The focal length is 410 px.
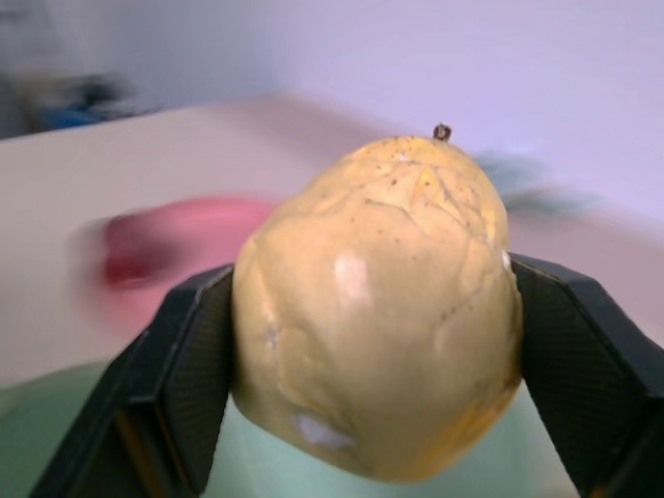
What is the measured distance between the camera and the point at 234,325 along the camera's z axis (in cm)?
7.9

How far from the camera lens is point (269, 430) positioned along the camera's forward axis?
75 millimetres

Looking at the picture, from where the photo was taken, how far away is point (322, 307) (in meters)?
0.066

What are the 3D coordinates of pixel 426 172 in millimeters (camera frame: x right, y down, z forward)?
(20, -15, 82)

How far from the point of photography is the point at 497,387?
0.243 feet

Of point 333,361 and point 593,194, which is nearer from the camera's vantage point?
point 333,361

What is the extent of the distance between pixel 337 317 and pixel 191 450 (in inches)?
1.20

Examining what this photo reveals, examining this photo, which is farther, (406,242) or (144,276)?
(144,276)

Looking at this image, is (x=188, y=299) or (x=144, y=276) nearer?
(x=188, y=299)

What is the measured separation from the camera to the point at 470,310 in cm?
7.0

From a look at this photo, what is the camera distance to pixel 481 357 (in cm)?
7.0

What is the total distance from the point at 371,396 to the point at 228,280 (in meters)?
0.037

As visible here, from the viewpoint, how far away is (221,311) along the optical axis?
0.255 ft

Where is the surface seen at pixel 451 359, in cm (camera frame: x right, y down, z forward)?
(2.0, 1.8, 6.7)

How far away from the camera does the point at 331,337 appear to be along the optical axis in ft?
0.213

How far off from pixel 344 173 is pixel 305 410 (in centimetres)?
4.7

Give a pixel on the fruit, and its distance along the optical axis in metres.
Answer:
(379, 305), 0.065 metres
